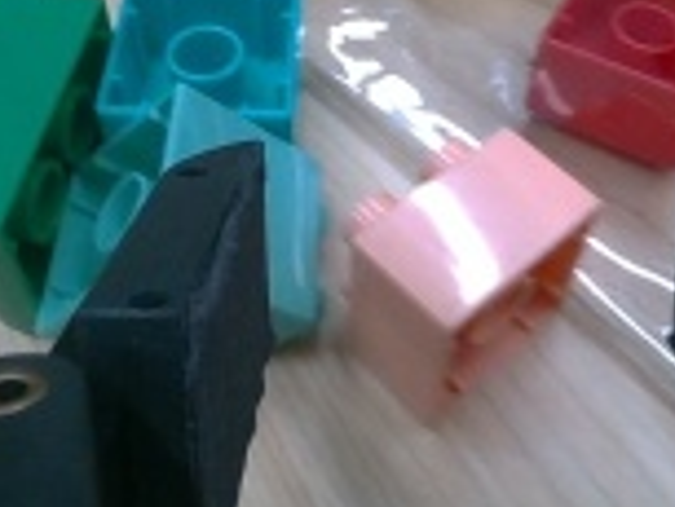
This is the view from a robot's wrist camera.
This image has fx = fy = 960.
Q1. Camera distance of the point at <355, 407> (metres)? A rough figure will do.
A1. The point at <355, 407> sits about 0.15 metres away.

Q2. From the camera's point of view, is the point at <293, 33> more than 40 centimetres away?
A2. no

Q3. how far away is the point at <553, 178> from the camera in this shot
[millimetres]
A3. Maybe 138 millimetres.

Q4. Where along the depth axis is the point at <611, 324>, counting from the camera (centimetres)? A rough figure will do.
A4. 16 centimetres.

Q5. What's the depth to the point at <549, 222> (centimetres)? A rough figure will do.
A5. Around 13 centimetres.

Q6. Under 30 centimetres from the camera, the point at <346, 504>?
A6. yes

